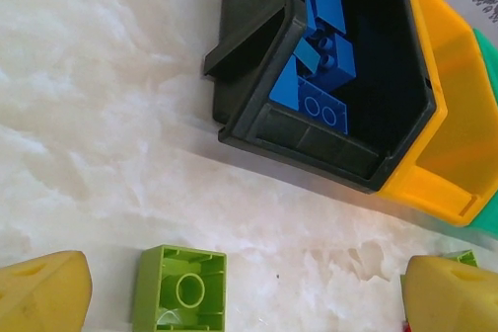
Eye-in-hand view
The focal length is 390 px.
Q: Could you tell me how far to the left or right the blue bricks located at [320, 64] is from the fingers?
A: Right by 5.1 cm
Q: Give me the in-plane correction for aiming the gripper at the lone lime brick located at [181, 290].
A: Left by 2.7 cm; down by 5.7 cm
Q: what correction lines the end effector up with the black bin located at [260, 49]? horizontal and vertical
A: Right by 0.7 cm; up by 2.3 cm
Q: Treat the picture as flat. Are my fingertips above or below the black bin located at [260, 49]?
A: Below
